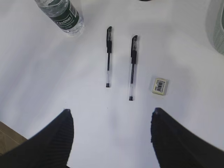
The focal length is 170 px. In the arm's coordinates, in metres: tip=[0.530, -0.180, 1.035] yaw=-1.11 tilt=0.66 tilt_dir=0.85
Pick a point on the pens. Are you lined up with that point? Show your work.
Pens: pixel (108, 56)
Spot straight below the gripper: (143, 109)
Offset right in the image ≈ -0.075 m
Offset up in the image ≈ 0.124 m
Image right, in the arm's axes = (cos(yaw), sin(yaw)) = (cos(-1.11), sin(-1.11)) = (0.445, -0.896)
Image up, in the arm's axes = (-sin(yaw), cos(yaw)) = (0.896, 0.445)
Move = offset right × image right + offset up × image up = -0.075 × (0.445, -0.896) + 0.124 × (0.896, 0.445) = (0.078, 0.122) m
New position = tip + move = (0.530, -0.180) + (0.078, 0.122) = (0.608, -0.058) m
Distance to move = √(0.078² + 0.122²) = 0.145 m
Lined up (within 0.02 m)? 0.145 ≥ 0.02, so no
